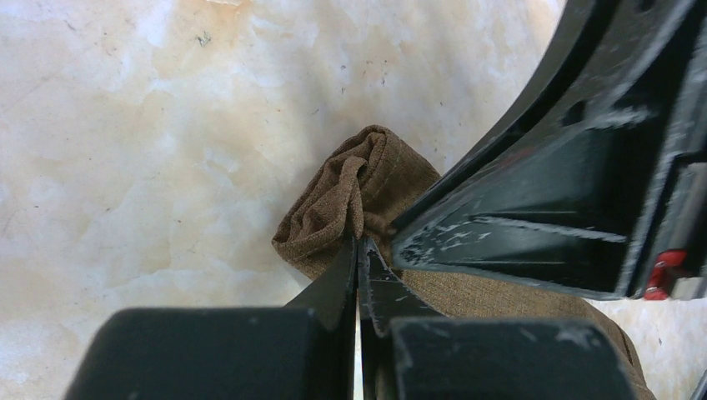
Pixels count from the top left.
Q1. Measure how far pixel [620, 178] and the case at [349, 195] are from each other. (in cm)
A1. ~9.4 cm.

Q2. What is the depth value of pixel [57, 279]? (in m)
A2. ~0.125 m.

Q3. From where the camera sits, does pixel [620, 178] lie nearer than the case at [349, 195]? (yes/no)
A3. Yes.

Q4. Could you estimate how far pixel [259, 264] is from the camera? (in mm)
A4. ~160 mm.

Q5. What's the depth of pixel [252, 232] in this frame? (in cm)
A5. ~15.9 cm.

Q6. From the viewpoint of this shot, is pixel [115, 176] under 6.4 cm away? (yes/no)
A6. No.

